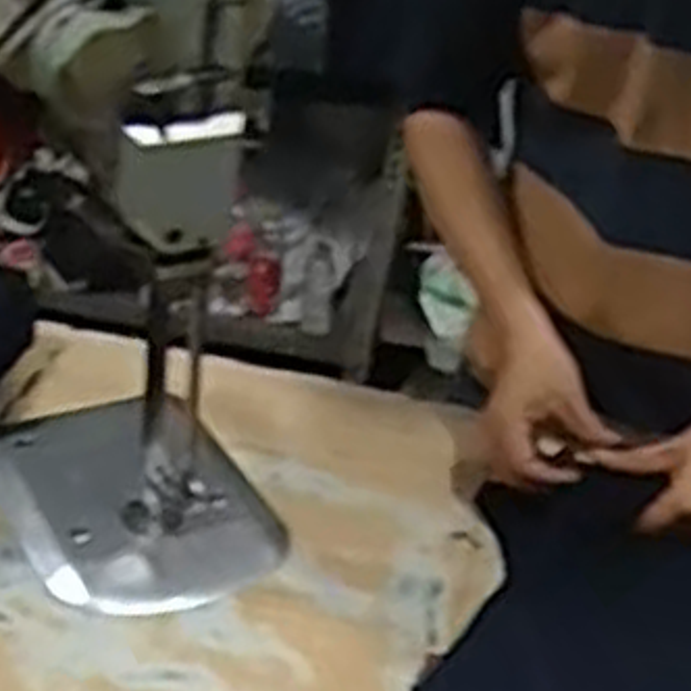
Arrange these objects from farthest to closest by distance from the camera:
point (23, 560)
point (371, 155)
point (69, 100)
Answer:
1. point (371, 155)
2. point (23, 560)
3. point (69, 100)

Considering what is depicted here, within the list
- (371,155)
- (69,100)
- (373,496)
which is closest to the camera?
(69,100)

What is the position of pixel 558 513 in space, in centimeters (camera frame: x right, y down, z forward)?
(15.6, 12.4, 112.2)

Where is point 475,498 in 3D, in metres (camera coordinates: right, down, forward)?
(0.101, 0.120, 1.186)

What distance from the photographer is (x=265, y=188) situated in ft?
7.794

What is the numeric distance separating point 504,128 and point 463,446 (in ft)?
0.944

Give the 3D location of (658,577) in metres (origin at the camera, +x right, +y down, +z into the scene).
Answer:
(0.228, 0.170, 1.119)

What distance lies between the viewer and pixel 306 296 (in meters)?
2.395

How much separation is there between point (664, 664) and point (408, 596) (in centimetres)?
18.9

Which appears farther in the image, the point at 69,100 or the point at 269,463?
the point at 269,463

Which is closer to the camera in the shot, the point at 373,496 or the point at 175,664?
the point at 175,664

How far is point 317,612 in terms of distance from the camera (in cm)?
106.4

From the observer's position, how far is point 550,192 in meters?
1.243

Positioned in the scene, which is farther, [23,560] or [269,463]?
[269,463]

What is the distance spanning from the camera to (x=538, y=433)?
1.173 metres

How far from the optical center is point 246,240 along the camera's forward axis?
2.335 meters

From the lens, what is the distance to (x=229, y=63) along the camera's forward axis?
3.054 feet

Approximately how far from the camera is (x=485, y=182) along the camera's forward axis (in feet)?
4.190

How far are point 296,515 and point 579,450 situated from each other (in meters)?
0.221

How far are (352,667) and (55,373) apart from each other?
0.396 meters

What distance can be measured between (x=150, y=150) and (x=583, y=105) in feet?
1.512

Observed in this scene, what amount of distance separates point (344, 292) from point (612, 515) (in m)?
1.327

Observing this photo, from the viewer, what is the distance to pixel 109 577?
1.072m
